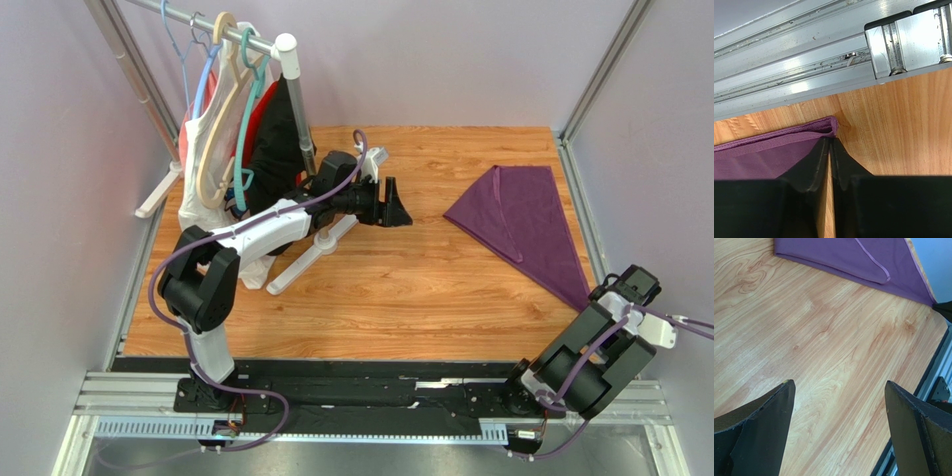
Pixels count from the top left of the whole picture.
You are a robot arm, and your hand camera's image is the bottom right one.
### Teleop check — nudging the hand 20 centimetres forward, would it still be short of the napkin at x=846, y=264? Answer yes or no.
Yes

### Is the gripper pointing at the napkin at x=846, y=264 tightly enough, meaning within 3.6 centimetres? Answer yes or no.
No

